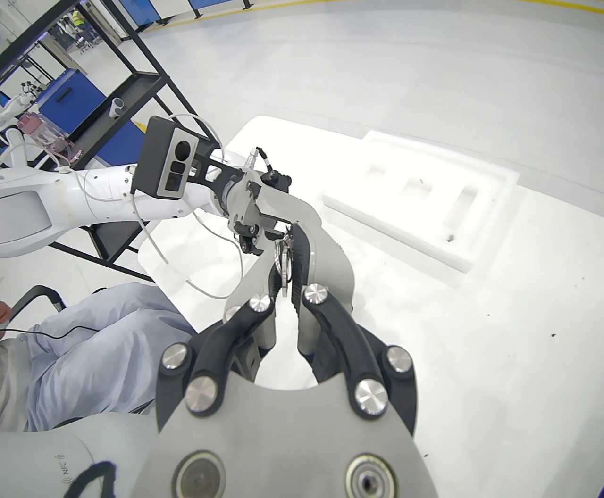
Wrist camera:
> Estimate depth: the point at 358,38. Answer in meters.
about 1.718 meters
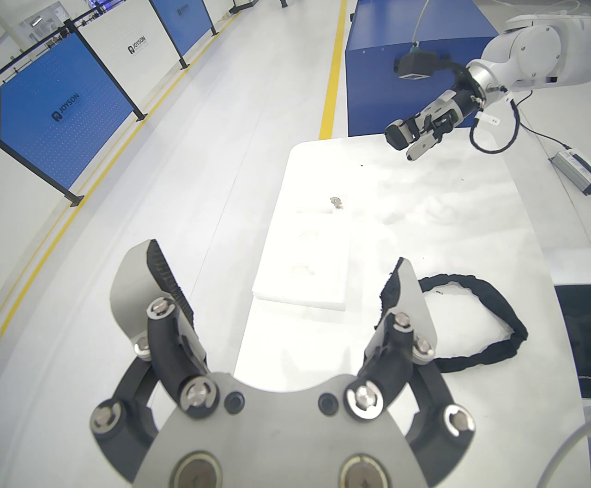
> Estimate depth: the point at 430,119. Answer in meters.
about 0.356 meters
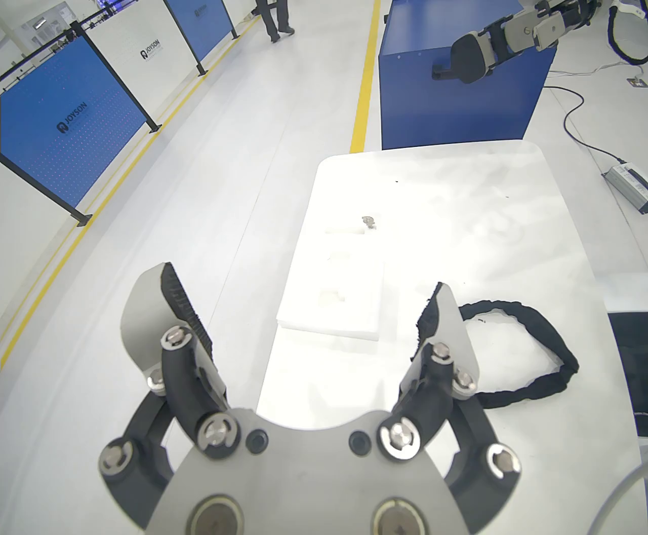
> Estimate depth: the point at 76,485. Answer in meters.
about 0.964 meters
